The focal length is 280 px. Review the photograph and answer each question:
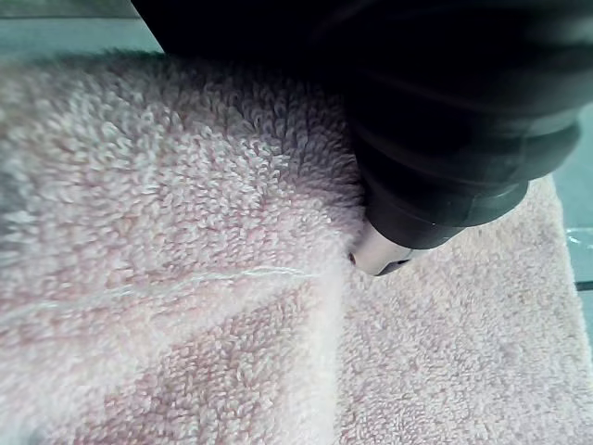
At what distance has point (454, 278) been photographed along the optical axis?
110 mm

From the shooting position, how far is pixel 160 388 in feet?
0.274

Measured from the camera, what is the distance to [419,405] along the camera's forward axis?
103 mm

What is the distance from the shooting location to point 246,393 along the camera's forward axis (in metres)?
0.079

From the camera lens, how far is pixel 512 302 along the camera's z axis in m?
0.117

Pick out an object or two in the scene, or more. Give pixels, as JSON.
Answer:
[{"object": "towel", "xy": [168, 233]}]

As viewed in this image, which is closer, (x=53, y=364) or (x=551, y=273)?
(x=53, y=364)

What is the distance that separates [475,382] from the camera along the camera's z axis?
0.357ft

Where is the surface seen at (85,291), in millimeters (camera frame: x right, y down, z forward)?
(-65, 18, 83)

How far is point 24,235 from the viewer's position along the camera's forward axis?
78 millimetres

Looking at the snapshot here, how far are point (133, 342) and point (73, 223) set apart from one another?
0.128ft

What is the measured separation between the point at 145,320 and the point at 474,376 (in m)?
0.120

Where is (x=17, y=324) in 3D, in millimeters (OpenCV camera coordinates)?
(-82, 27, 79)

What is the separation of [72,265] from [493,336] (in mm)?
152

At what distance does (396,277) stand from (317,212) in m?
0.051

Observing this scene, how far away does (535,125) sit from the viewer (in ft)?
0.166

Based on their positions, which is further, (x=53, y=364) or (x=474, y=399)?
(x=474, y=399)

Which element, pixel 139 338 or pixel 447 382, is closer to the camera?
pixel 139 338
